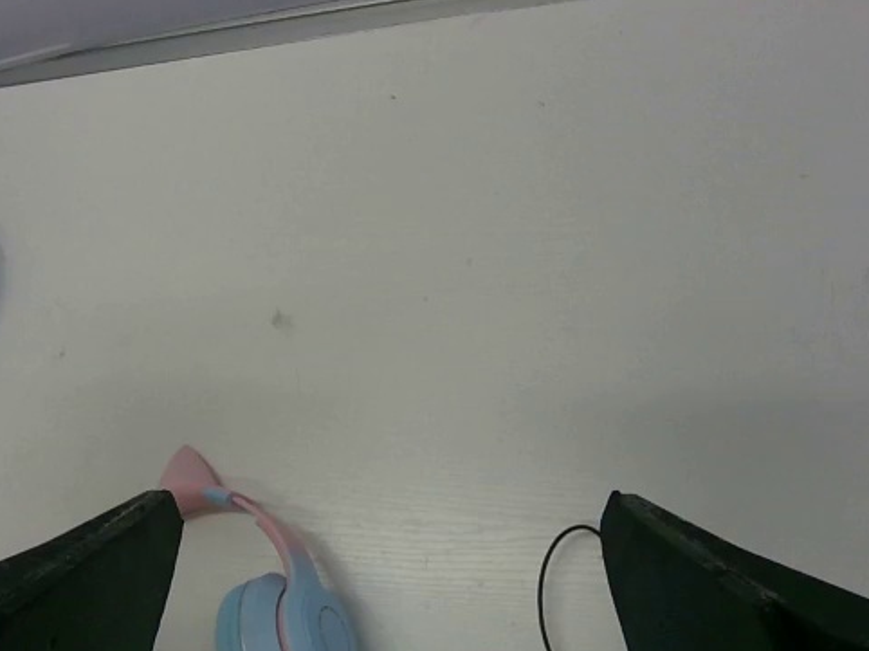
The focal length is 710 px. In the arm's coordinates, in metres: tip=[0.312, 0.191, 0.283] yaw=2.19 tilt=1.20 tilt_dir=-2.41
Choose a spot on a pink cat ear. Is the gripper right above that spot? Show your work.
Pink cat ear: pixel (188, 475)
Where the gripper would land: (538, 599)
Gap right in the image ≈ -0.235 m
Gap up in the image ≈ 0.090 m
Image right, in the arm's axes = (cos(yaw), sin(yaw)) = (cos(2.19), sin(2.19)) = (-0.580, 0.814)
Image up, in the arm's axes = (-sin(yaw), cos(yaw)) = (-0.814, -0.580)
Move = gap right * image right + gap up * image up = -0.235 * (-0.580, 0.814) + 0.090 * (-0.814, -0.580) = (0.063, -0.243) m
Goal = tip + move = (0.312, 0.191) + (0.063, -0.243) = (0.375, -0.052) m
Length of the move = sqrt(0.063^2 + (-0.243)^2) = 0.251 m
Lined up (within 0.02 m)? 0.251 >= 0.02, so no
